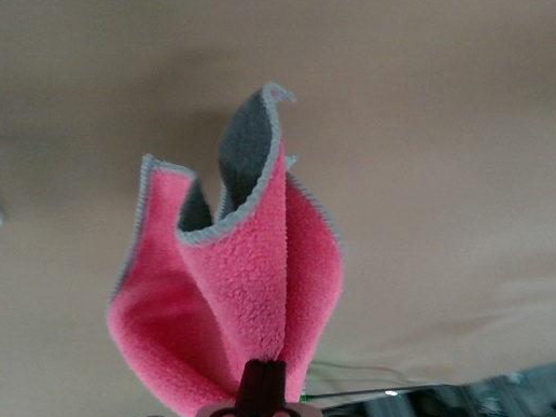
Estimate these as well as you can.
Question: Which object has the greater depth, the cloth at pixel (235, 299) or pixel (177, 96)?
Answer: pixel (177, 96)

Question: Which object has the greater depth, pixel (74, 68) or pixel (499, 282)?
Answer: pixel (499, 282)

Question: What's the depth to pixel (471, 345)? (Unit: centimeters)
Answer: 80.4

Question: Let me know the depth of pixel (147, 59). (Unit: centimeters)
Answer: 37.2

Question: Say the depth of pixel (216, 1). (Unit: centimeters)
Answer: 35.3

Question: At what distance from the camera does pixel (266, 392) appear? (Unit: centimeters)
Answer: 13.3

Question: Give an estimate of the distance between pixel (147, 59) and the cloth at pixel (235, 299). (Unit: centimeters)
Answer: 28.6

